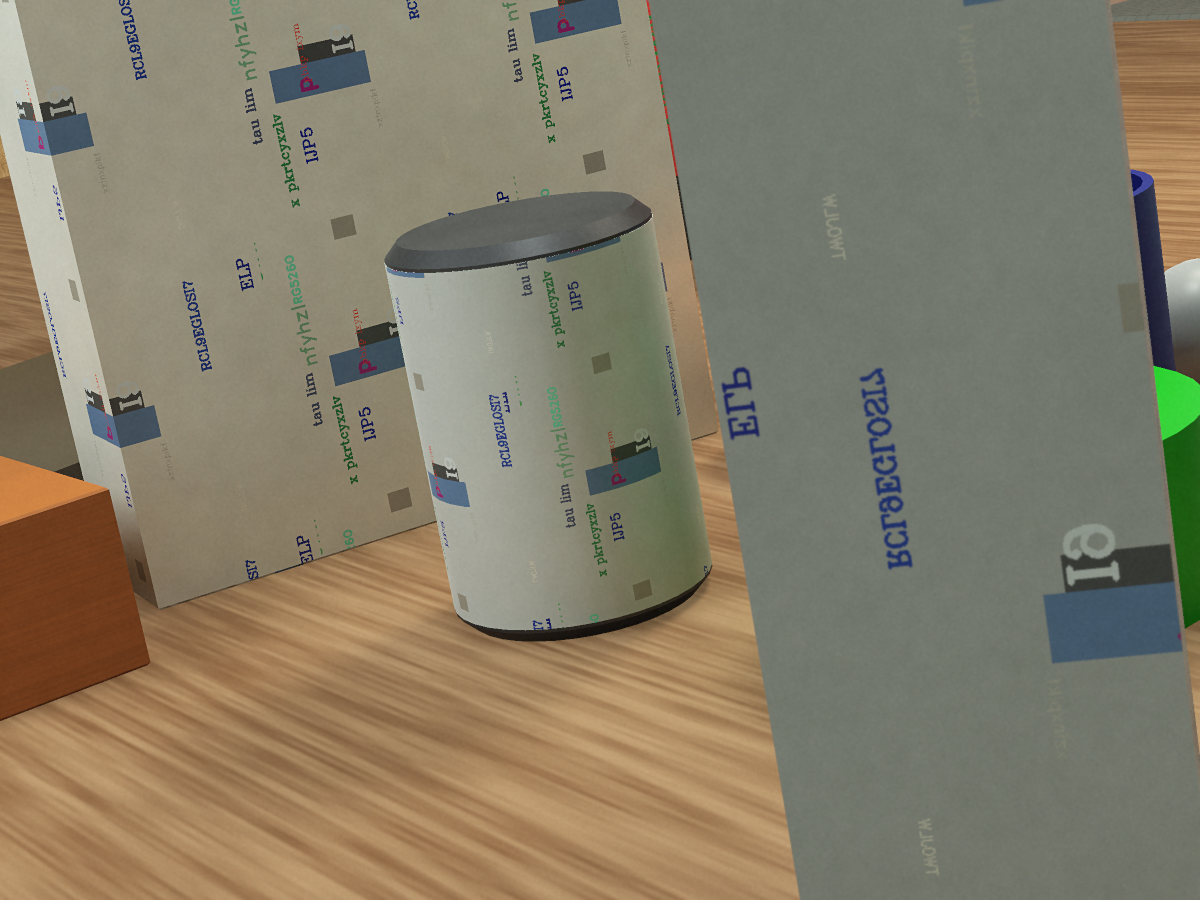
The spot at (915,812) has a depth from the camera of 321 millimetres.
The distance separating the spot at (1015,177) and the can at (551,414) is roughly 350 millimetres.
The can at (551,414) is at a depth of 637 millimetres.
